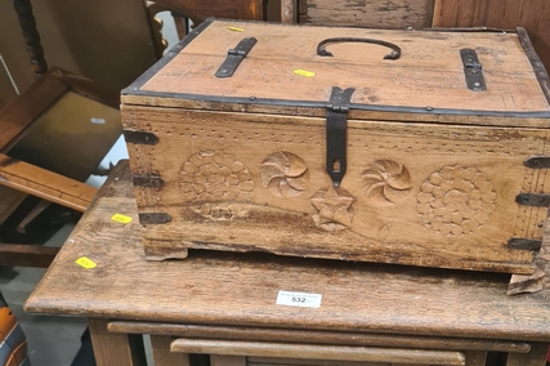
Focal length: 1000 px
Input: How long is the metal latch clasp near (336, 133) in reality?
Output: 91 mm
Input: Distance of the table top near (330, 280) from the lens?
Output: 985 mm
